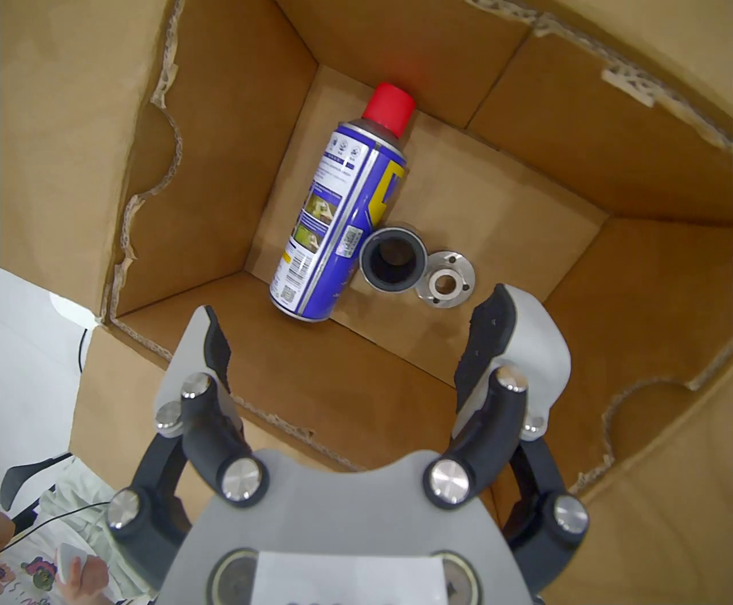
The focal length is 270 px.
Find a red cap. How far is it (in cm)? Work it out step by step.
Location: (389, 110)
Edge pixels: (371, 98), (409, 118)
Span in pixels = sqrt((409 - 371)**2 + (118 - 98)**2) = 43 px
Actual span ~ 3.2 cm
Depth = focal length * actual span / span in pixels = 270 * 3.2 / 43 = 20.1 cm
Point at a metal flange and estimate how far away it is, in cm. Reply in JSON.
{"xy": [446, 279], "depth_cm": 26.3}
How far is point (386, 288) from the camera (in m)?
0.211
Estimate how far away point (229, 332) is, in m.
0.205
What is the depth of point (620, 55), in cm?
8.7
